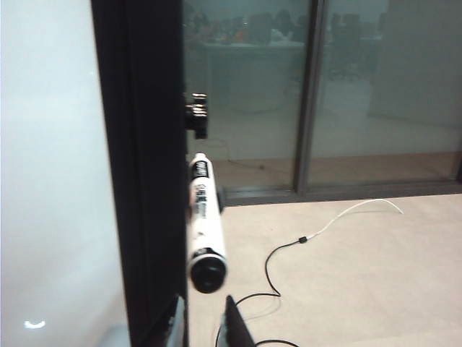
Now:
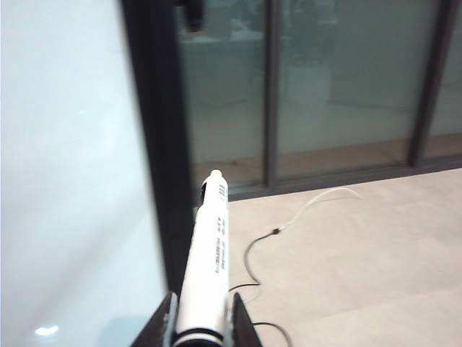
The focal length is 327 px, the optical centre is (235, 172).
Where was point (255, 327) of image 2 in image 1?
[272, 344]
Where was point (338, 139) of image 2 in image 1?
[380, 145]
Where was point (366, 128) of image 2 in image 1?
[412, 135]
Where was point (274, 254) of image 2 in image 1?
[299, 265]
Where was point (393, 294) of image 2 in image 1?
[439, 323]
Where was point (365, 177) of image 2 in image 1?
[407, 191]
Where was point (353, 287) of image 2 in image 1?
[391, 310]
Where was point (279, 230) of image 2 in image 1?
[306, 239]
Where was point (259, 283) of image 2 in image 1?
[279, 294]
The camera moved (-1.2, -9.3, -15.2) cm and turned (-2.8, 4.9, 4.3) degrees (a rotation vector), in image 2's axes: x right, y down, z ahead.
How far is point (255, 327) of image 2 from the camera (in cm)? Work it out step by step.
In image 1: (272, 344)
Lens distortion: small
Without the rotation = (272, 344) rotated by (2.8, -4.9, -4.3) degrees = (255, 321)
Disparity in y = 321 - 327 = -6 px, too small to triangulate
Depth by eye ≈ 130.4 cm
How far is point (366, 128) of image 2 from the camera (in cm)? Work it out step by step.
In image 1: (412, 135)
Lens distortion: small
Without the rotation = (412, 135) rotated by (2.8, -4.9, -4.3) degrees = (375, 109)
Disparity in y = 109 - 128 = -19 px
Pixels from centre = 109 - 172 = -63 px
Depth = (focal length × move down - pixels from centre × move ahead) / disparity = (327 × (-9.3) - (-63) × (-15.2)) / (-19) = (-3041.1 - 957.6) / (-19) = -3998.7 / (-19) = 210.5 cm
